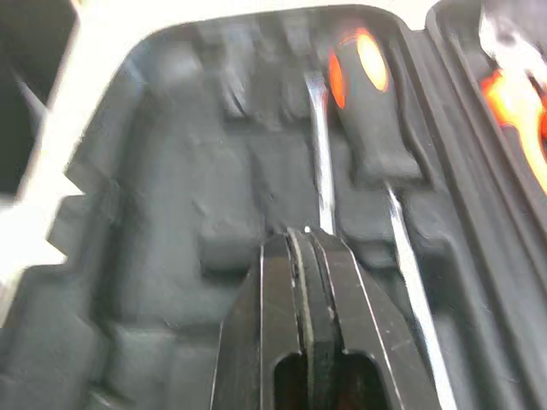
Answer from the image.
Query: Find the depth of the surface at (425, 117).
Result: 13.3 cm
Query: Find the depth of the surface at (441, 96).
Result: 13.5 cm
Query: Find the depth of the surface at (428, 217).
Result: 11.2 cm
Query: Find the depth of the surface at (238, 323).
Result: 6.3 cm
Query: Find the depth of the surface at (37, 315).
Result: 10.2 cm
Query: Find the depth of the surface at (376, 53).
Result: 15.3 cm
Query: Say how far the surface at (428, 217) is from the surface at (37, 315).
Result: 12.9 cm
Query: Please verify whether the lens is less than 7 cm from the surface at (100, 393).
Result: no
